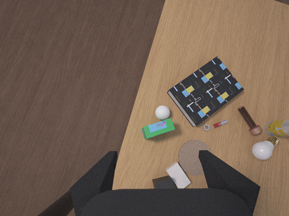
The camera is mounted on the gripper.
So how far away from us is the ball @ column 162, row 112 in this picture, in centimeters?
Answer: 50.6
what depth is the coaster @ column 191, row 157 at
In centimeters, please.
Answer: 52.6
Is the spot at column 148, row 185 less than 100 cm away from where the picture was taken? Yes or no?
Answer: Yes.
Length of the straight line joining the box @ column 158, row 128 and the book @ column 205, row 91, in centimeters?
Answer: 18.6
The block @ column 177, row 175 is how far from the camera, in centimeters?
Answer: 49.6
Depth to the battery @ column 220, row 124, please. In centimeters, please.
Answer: 54.5
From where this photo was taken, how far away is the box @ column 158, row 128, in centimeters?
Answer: 45.8
